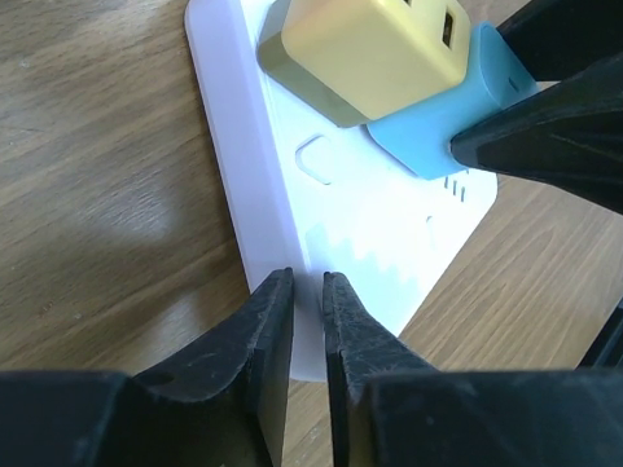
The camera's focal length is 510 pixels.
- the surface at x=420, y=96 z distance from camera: 14 centimeters
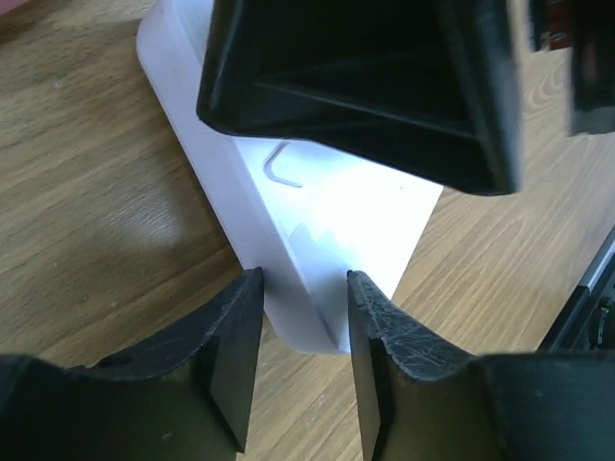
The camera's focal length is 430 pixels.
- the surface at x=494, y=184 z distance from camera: 8 centimeters
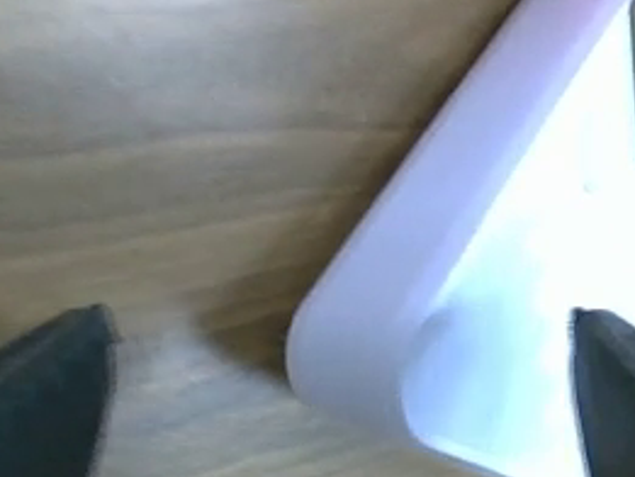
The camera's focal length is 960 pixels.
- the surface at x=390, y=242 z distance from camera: 18 centimeters
